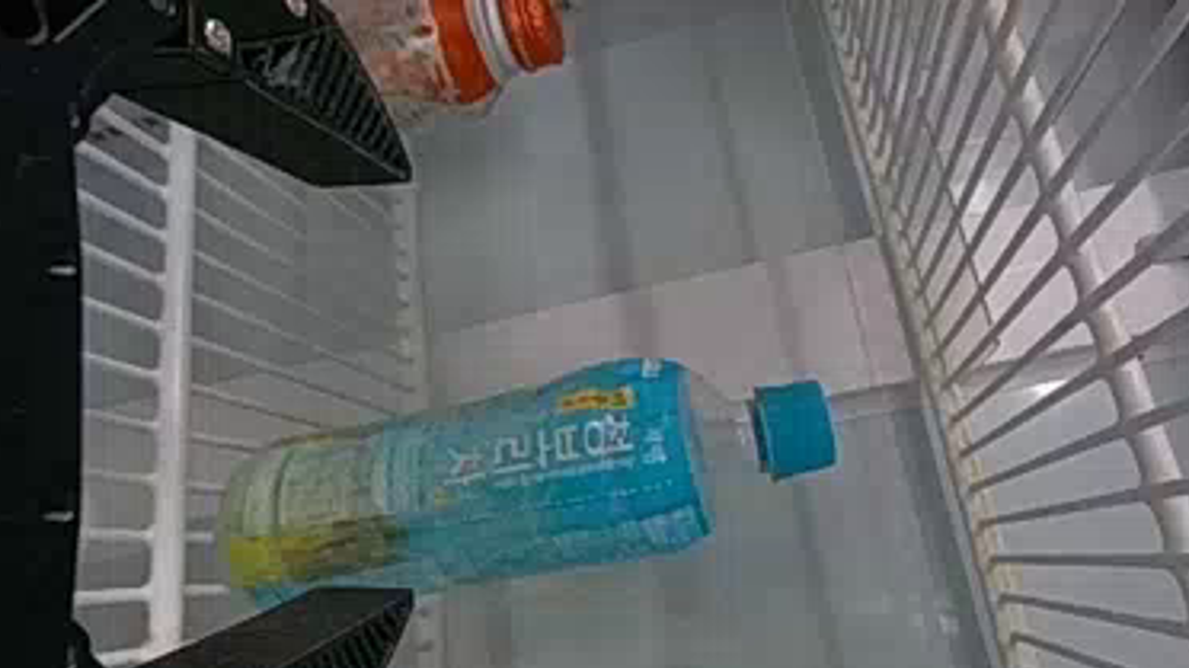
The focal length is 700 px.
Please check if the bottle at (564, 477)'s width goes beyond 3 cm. Yes
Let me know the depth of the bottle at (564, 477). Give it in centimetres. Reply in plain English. The camera is separated from the bottle at (564, 477) by 21 cm.
